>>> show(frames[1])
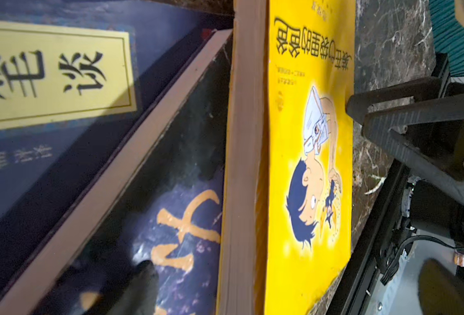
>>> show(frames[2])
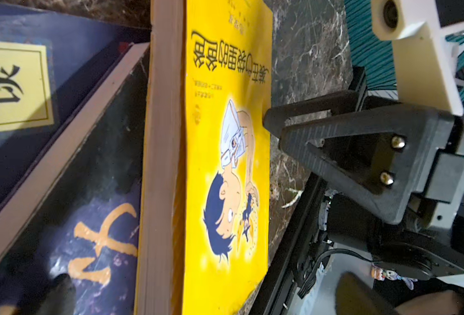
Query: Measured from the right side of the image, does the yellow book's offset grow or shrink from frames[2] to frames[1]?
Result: shrink
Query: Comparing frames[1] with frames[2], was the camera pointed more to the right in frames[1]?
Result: no
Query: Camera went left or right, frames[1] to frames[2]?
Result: right
